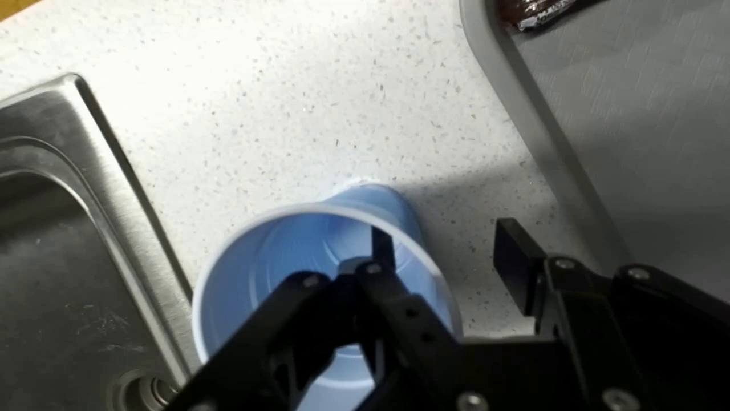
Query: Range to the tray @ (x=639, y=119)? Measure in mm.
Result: 208 mm, roughly.
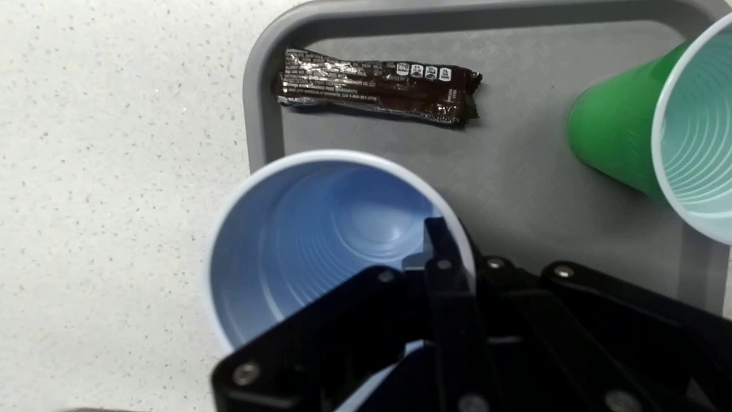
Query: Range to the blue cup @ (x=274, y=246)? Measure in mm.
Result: 187 mm, roughly.
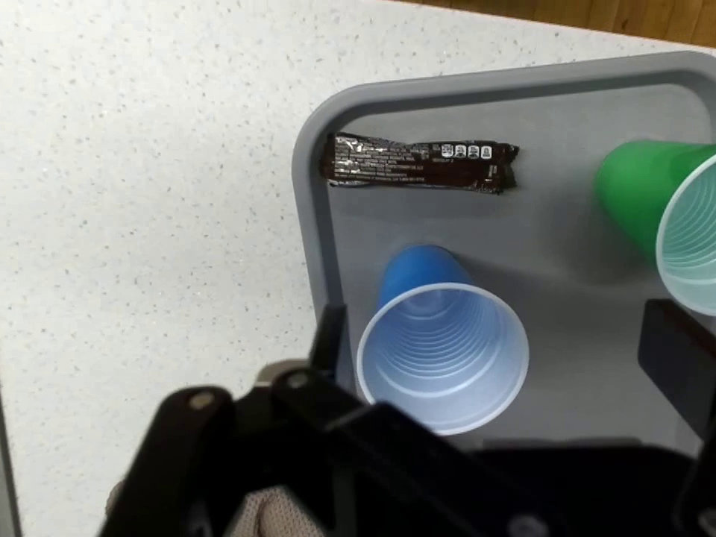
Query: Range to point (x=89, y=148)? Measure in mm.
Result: 363 mm, roughly.
